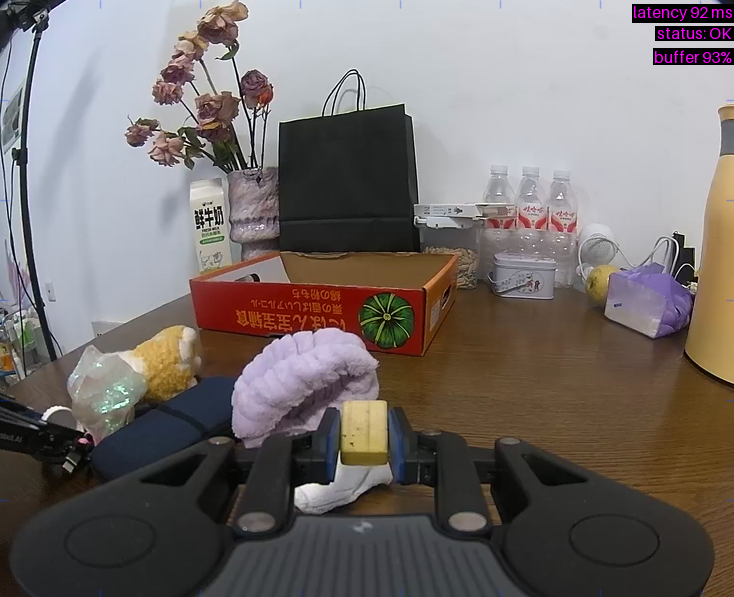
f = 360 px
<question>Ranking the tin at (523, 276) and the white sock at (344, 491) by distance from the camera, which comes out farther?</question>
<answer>tin</answer>
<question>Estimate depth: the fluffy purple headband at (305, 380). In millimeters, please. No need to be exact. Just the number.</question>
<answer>189</answer>
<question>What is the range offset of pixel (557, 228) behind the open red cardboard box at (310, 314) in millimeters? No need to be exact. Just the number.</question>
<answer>192</answer>
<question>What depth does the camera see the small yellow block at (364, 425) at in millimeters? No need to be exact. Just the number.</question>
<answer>114</answer>
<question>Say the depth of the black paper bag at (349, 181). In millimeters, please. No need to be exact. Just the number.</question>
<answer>609</answer>
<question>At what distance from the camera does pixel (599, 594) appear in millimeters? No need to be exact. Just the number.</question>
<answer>29</answer>
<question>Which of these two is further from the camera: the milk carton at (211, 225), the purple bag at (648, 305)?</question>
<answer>milk carton</answer>
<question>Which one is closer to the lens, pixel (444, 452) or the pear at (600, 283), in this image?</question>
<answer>pixel (444, 452)</answer>
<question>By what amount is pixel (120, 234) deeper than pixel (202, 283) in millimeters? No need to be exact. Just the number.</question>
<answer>504</answer>
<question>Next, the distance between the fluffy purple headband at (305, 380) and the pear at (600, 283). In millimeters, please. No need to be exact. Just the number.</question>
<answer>488</answer>
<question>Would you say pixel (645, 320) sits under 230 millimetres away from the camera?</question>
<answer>no</answer>
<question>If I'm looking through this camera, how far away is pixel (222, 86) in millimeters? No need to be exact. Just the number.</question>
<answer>731</answer>
